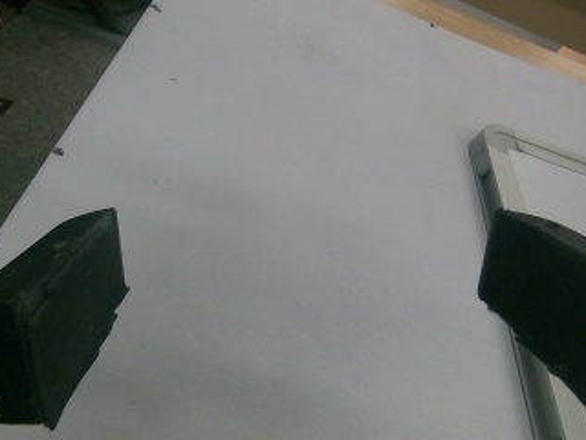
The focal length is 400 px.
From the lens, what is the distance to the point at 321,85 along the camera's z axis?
9.57 inches

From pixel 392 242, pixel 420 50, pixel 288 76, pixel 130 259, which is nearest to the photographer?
pixel 130 259

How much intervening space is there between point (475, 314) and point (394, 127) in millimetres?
116

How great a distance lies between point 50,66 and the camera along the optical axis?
103.3cm

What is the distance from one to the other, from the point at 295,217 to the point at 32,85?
1.106 m

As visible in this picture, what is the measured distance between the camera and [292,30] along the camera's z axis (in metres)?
0.266

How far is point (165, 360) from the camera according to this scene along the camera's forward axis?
0.414ft

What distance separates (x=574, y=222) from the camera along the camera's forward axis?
0.245 m

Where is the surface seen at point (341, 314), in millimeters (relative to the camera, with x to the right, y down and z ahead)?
(19, 37, 160)

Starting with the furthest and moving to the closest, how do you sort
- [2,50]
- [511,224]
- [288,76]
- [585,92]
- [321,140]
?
1. [2,50]
2. [585,92]
3. [288,76]
4. [321,140]
5. [511,224]

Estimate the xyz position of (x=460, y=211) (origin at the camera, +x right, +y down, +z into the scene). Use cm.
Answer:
(9.0, -0.4, 22.3)

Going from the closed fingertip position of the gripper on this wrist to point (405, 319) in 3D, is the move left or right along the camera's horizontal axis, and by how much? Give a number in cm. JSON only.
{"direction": "right", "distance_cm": 4.7}

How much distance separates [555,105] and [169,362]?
35.9 centimetres

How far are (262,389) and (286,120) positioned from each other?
0.449ft

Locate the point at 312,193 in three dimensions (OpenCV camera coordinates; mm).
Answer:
(9, -13, 191)

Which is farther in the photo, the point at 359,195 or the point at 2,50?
the point at 2,50

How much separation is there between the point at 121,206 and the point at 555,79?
38.8 cm

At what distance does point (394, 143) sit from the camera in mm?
235

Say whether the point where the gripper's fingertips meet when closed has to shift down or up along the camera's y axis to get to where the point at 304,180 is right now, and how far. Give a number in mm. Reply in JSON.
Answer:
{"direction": "up", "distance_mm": 27}

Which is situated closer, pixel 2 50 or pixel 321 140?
pixel 321 140

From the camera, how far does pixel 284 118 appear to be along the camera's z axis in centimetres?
21.4

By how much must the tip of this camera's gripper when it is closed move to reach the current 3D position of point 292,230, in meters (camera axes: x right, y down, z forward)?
(-0.001, -0.003, 0.061)

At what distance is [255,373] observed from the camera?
13.5cm

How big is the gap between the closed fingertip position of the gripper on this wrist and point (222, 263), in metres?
0.049

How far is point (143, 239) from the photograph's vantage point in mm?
146

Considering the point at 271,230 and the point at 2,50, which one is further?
the point at 2,50

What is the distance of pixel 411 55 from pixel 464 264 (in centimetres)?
17.8
